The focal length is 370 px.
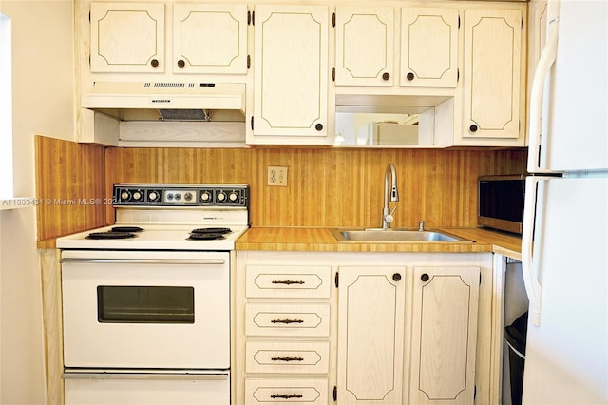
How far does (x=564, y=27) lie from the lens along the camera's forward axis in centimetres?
101

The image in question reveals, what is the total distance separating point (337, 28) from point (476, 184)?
1.21 meters

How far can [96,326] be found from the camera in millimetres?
1620

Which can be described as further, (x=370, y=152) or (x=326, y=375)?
(x=370, y=152)

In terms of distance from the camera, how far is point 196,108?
176 centimetres

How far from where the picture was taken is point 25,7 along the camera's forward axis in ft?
4.89

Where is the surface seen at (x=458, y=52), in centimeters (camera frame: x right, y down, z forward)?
(77, -75, 186)

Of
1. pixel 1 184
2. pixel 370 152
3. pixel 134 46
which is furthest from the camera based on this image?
pixel 370 152

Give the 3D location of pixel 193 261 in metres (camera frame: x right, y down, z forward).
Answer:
(-0.47, 0.25, 1.60)

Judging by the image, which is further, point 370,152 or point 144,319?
point 370,152

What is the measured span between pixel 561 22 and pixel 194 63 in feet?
4.95

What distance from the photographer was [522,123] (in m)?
1.87

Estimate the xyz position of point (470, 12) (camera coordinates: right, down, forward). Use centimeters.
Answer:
(83, -94, 186)

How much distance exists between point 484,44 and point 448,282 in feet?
3.90

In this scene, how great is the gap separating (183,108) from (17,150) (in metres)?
0.68

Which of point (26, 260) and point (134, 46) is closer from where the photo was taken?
point (26, 260)

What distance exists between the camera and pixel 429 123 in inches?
83.6

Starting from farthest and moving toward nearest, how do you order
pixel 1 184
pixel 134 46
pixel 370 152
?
pixel 370 152, pixel 134 46, pixel 1 184

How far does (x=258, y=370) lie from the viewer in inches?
65.5

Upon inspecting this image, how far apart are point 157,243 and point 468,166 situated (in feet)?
5.82

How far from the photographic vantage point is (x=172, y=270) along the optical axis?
161 centimetres

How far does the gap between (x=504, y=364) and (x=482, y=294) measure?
1.10 feet

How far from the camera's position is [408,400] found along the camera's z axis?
168 cm
